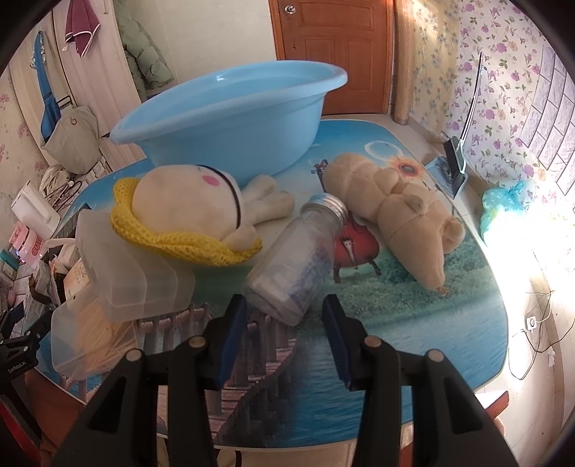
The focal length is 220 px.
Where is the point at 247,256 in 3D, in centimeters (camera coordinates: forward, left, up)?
(13.3, 2.2, -0.9)

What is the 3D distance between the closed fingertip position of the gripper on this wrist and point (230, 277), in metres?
0.045

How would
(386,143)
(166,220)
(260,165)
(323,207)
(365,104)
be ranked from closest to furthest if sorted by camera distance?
1. (166,220)
2. (323,207)
3. (260,165)
4. (386,143)
5. (365,104)

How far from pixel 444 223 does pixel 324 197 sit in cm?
7.7

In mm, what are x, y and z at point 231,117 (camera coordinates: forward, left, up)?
(129, 35, 84)

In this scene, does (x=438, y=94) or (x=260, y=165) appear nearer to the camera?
(x=260, y=165)

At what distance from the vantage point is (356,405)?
3.53 inches

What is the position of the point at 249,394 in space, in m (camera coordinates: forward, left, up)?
(0.100, 0.019, -0.084)

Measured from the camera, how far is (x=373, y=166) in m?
0.139

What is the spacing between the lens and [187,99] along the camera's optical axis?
0.255 meters

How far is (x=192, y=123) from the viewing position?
111 millimetres

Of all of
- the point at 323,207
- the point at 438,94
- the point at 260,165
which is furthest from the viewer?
the point at 438,94

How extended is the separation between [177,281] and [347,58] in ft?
5.727

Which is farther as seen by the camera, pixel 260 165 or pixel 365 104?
pixel 365 104

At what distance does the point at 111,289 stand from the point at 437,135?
5.602ft

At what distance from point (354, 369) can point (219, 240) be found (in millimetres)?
96

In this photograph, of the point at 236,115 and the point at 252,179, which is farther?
the point at 252,179

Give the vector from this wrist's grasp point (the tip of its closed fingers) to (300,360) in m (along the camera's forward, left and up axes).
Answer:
(-0.019, -0.008, -0.029)

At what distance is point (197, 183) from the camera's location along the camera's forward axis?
0.120 metres

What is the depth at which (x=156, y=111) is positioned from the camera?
0.732ft

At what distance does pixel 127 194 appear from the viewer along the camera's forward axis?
0.391 ft

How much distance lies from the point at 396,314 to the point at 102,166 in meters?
1.184

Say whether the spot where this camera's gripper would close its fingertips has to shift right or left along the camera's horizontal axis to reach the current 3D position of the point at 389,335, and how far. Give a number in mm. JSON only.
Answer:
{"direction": "right", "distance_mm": 61}

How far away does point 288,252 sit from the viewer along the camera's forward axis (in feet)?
0.383

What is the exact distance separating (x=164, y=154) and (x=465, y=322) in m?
0.262

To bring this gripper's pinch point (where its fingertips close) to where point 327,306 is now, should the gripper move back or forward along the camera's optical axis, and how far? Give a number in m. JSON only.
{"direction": "back", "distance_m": 0.027}

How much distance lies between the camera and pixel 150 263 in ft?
0.349
